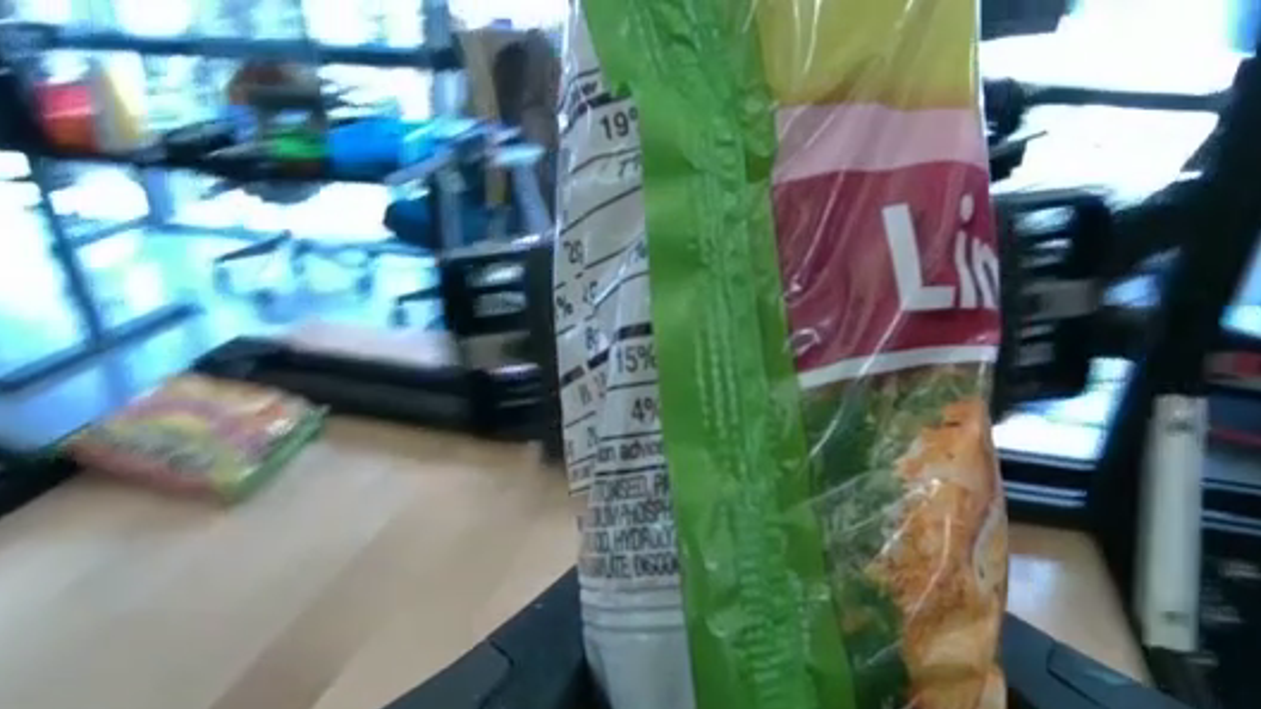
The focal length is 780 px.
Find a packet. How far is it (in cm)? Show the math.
Pixel: (777, 263)
Edges: (566, 436), (988, 422)
Size in pixels = √((988 - 566)² + (436 - 422)²) = 422 px
Real size ≈ 3.9 cm
Distance = focal length · real size / size in pixels = 780 · 3.9 / 422 = 7.2 cm
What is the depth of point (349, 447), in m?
0.612
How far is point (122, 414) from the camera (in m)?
0.577
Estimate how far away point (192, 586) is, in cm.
46.9
